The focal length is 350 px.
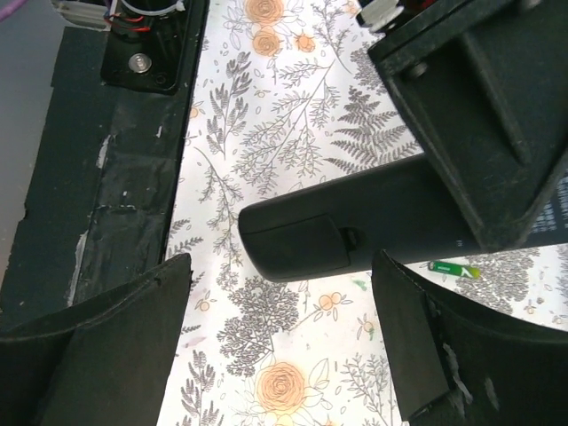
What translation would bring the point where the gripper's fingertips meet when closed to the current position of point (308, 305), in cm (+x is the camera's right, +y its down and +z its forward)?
(2.2, 5.6, 14.7)

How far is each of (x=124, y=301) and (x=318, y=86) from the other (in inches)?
11.73

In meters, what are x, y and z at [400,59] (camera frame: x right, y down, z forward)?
(0.032, -0.044, 0.097)

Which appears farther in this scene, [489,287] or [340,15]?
[340,15]

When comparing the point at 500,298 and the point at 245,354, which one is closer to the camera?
the point at 245,354

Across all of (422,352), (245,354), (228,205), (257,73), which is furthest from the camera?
(257,73)

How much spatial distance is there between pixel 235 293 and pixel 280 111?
0.172 m

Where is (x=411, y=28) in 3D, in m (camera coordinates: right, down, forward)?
(0.034, -0.050, 0.092)

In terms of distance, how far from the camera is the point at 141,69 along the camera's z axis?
321mm

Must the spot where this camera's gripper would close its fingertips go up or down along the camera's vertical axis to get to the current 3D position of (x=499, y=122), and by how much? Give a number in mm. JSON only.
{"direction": "up", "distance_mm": 48}

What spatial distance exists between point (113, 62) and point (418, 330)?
0.346m

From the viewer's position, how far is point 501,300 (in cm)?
31.3

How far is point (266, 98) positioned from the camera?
33.1cm

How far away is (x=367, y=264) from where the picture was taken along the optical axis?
159 millimetres

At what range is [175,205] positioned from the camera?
30.2cm

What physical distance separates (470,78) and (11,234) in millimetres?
340

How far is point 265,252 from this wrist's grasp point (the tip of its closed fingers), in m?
0.028

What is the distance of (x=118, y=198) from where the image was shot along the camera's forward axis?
0.301 metres

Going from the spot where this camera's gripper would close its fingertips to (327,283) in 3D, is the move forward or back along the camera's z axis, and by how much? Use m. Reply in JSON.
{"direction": "forward", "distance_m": 0.152}

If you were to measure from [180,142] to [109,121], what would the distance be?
0.217 ft

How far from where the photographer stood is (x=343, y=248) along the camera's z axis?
15.7 centimetres

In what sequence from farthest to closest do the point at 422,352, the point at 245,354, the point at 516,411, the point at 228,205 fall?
the point at 228,205
the point at 245,354
the point at 422,352
the point at 516,411

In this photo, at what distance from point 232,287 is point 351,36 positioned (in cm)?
27.5

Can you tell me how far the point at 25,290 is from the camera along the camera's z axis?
277mm

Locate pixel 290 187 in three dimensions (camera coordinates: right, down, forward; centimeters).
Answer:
(0.6, -2.6, 31.5)

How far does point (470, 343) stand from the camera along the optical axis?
7.0 centimetres

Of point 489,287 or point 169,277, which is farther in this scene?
point 489,287
